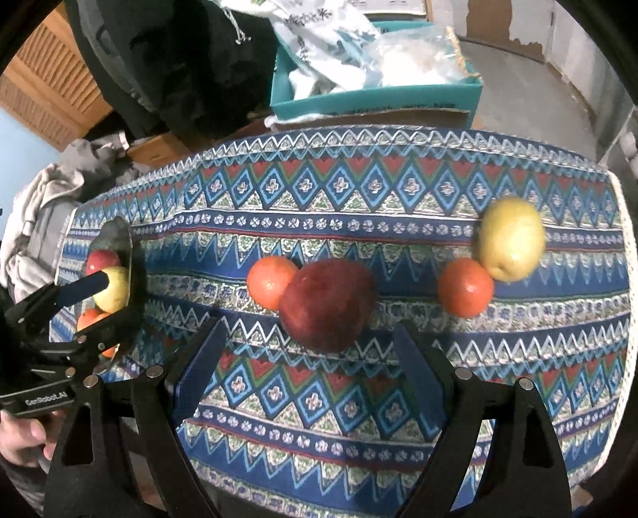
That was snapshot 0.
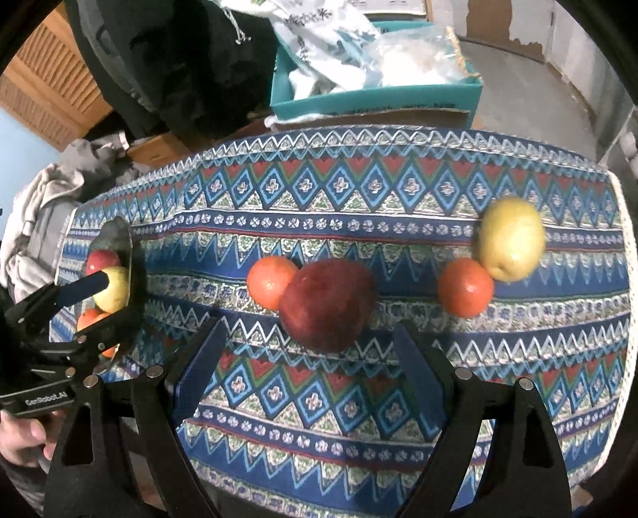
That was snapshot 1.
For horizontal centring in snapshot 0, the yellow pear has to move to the left.
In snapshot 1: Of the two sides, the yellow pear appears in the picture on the right.
